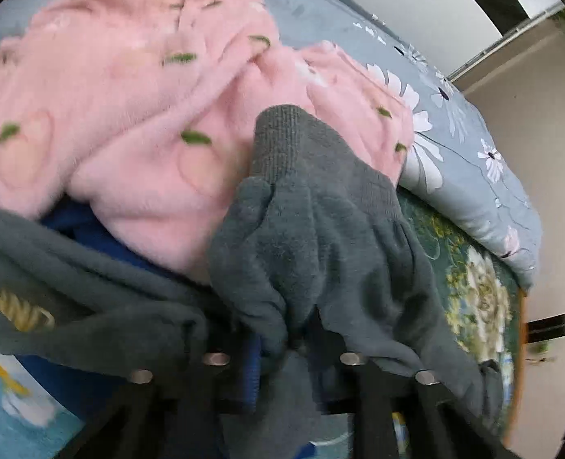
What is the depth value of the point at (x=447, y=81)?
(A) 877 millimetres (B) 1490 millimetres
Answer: A
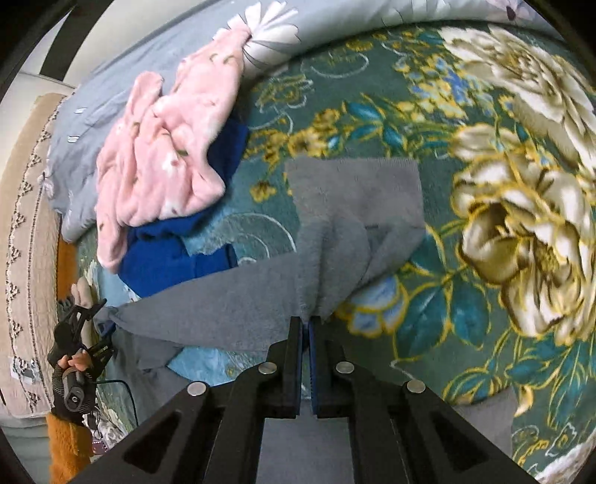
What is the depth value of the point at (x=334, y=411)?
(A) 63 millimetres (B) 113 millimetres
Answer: A
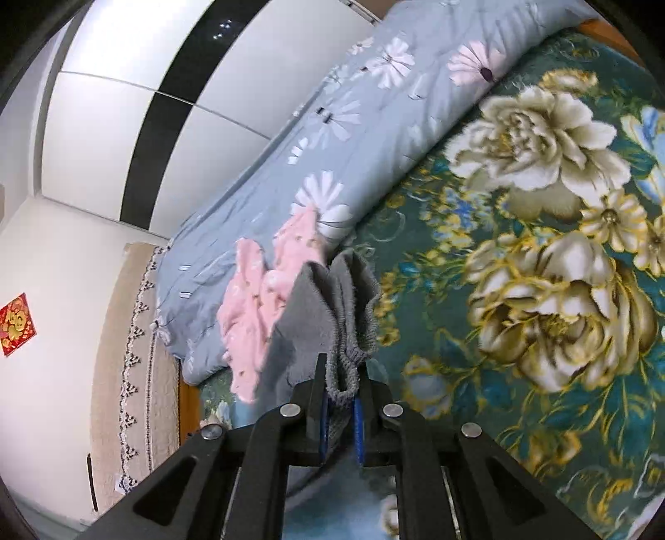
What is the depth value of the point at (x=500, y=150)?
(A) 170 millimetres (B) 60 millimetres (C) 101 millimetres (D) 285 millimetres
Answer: D
